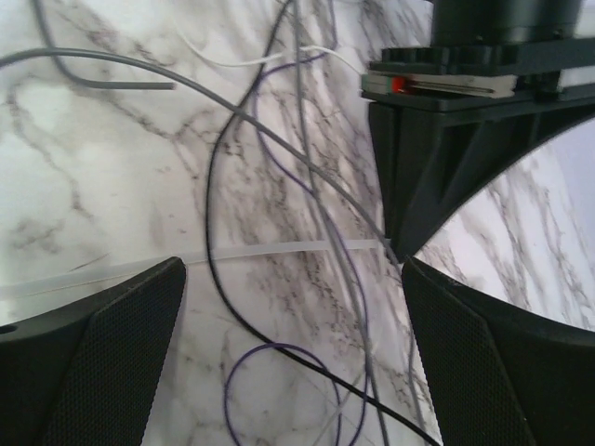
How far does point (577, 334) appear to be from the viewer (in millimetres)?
77

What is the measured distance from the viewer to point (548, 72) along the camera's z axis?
14.0 cm

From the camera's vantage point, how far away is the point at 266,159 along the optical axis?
195mm

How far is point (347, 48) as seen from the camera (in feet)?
0.846

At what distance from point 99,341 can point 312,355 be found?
118 millimetres

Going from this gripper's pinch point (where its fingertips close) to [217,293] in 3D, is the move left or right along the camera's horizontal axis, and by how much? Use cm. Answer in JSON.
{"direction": "left", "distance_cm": 3.1}

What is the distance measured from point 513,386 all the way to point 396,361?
0.154 meters

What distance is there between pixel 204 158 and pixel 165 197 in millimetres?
28

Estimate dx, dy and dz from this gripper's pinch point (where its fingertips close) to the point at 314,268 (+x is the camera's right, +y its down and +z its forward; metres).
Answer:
(0.014, 0.005, 0.050)

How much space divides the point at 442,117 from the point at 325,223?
9.1 cm

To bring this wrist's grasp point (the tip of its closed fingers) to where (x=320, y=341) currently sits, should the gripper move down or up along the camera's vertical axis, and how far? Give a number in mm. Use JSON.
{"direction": "down", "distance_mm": 43}

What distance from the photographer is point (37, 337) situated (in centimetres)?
7.1

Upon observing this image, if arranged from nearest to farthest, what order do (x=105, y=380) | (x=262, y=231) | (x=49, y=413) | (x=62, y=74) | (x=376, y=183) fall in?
(x=49, y=413) → (x=105, y=380) → (x=62, y=74) → (x=262, y=231) → (x=376, y=183)

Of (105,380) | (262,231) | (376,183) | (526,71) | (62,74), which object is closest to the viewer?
(105,380)

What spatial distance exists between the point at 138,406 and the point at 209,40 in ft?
0.562

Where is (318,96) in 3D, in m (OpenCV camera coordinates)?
(0.012, -0.081, 0.230)

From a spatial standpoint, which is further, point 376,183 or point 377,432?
point 376,183

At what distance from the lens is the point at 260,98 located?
0.202m

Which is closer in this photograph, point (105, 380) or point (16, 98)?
point (105, 380)

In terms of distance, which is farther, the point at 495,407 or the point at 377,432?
the point at 377,432

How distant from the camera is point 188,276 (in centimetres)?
15.7

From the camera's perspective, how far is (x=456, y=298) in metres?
0.103

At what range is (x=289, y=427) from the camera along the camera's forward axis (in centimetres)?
16.9

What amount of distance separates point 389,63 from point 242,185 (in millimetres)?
88

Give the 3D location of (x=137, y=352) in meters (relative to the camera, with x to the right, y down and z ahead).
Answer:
(-0.049, 0.038, 0.109)

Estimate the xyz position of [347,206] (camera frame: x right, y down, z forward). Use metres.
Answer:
(0.029, -0.011, 0.224)

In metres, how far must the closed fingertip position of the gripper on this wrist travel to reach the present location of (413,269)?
0.051
